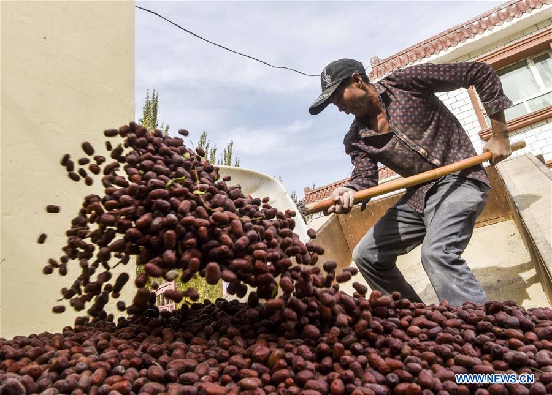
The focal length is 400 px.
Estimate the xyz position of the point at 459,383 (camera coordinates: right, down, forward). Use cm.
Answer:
(53, 54, 115)

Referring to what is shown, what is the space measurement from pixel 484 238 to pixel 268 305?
348 cm

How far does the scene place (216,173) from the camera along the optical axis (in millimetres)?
1842

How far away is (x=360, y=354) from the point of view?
1287 millimetres

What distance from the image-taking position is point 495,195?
4215mm

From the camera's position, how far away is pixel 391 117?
2564mm

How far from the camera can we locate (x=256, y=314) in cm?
146

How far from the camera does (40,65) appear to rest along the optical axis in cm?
241

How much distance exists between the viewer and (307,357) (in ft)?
4.11

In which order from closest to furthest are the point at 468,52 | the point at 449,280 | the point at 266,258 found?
the point at 266,258 → the point at 449,280 → the point at 468,52

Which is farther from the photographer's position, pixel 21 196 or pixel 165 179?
pixel 21 196

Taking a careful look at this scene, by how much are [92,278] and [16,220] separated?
513mm

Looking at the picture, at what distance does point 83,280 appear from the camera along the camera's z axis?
1.61 metres

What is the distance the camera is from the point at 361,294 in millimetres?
1578

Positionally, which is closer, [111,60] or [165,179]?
[165,179]

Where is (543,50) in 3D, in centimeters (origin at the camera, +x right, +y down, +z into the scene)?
(641, -352, 950)

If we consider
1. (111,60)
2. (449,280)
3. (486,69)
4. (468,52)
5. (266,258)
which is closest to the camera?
(266,258)

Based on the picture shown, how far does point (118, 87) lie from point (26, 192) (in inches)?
44.1

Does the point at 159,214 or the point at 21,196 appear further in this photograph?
the point at 21,196

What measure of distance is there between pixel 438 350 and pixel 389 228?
1.40 metres

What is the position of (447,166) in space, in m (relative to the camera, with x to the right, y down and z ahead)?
(0.96, -0.18, 2.23)

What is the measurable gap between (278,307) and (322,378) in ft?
0.93

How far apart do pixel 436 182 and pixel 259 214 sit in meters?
1.34
